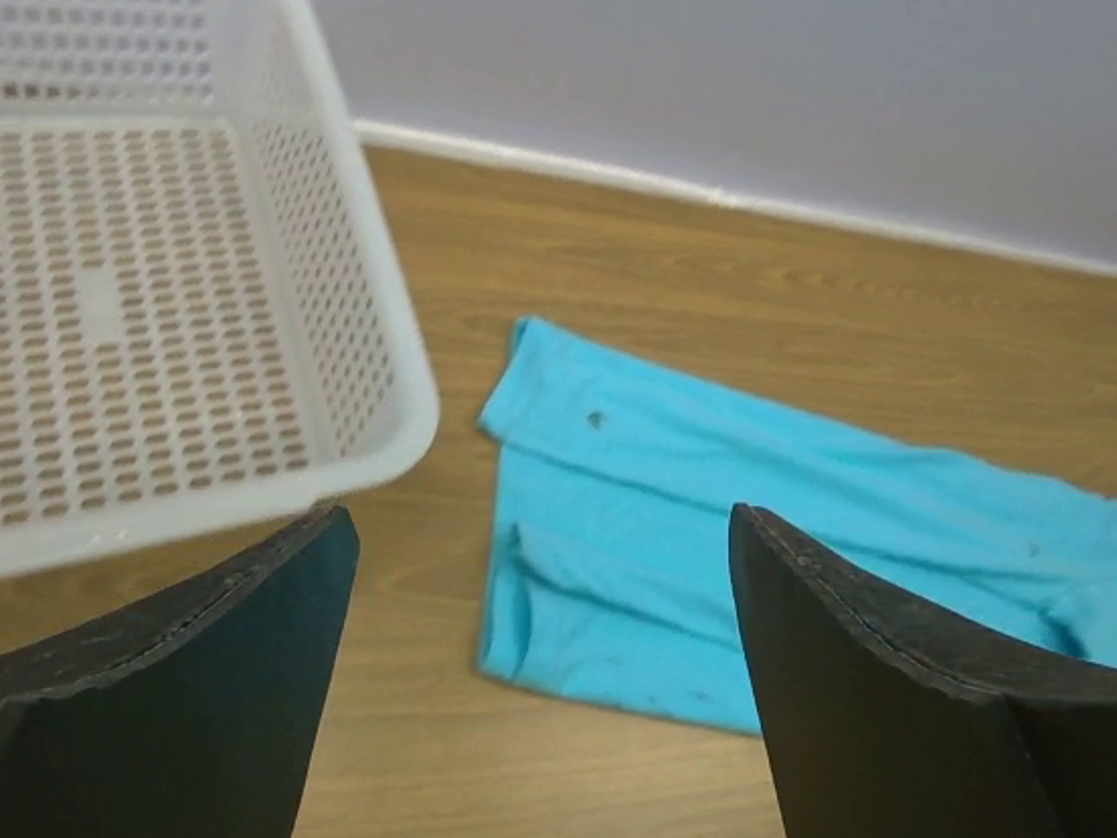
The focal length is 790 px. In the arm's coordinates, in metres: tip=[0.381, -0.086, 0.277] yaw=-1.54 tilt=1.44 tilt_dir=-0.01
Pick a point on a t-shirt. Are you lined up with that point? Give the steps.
T-shirt: pixel (709, 450)
Going straight down, the gripper lands at: (391, 756)
Error right in the image ≈ 0.177 m
Error up in the image ≈ 0.188 m
Image right, in the arm's axes = (cos(yaw), sin(yaw)) = (cos(-1.54), sin(-1.54)) = (0.031, -1.000)
Image up, in the arm's axes = (-sin(yaw), cos(yaw)) = (1.000, 0.031)
Move = error right × image right + error up × image up = 0.177 × (0.031, -1.000) + 0.188 × (1.000, 0.031) = (0.193, -0.171) m
Goal = tip + move = (0.381, -0.086) + (0.193, -0.171) = (0.574, -0.257) m
Length of the move = √(0.193² + (-0.171)²) = 0.258 m
Lined up (within 0.02 m)? 0.258 ≥ 0.02, so no
